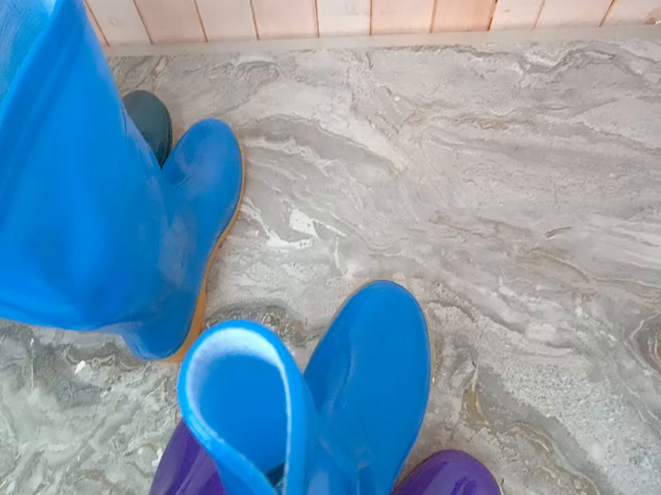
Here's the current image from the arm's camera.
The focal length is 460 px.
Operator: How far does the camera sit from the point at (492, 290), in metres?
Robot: The depth is 0.425 m.
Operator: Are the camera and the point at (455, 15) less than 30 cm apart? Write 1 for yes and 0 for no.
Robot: 0
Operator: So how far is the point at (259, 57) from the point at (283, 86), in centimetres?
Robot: The distance is about 5.2 cm.
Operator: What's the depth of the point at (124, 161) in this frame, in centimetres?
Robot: I'd estimate 27.2 cm.
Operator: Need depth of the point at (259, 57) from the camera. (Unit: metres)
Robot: Close to 0.554 m.
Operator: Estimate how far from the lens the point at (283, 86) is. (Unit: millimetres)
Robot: It's roughly 534 mm from the lens.
